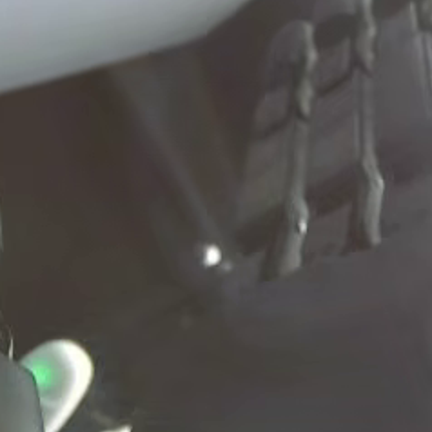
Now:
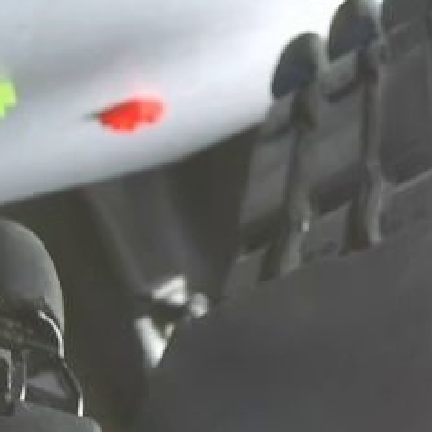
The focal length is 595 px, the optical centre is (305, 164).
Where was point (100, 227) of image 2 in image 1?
[130, 108]
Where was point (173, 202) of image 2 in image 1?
[202, 80]
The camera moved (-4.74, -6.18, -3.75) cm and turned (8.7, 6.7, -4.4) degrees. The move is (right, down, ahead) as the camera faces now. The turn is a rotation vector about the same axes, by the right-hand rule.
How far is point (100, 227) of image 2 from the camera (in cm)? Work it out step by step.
Match in image 1: (130, 108)
Lens distortion: small
With the camera's turn undone = (130, 108) rotated by (-8.7, -6.7, 4.4) degrees = (54, 182)
Disparity in x = 54 - 100 = -46 px
Pixels from centre = 54 - 305 = -251 px
Depth = (focal length * move right - pixels from centre * move ahead) / disparity = (595 * (-4.74) - (-251) * (-3.75)) / (-46) = (-2820.3 - 941.25) / (-46) = -3761.55 / (-46) = 81.8 cm
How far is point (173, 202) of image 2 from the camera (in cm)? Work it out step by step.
Match in image 1: (202, 80)
Lens distortion: small
With the camera's turn undone = (202, 80) rotated by (-8.7, -6.7, 4.4) degrees = (133, 159)
Disparity in y = 159 - 202 = -43 px
Pixels from centre = 159 - 164 = -5 px
Depth = (focal length * move down - pixels from centre * move ahead) / disparity = (595 * (-6.18) - (-5) * (-3.75)) / (-43) = (-3677.1 - 18.75) / (-43) = -3695.85 / (-43) = 86.0 cm
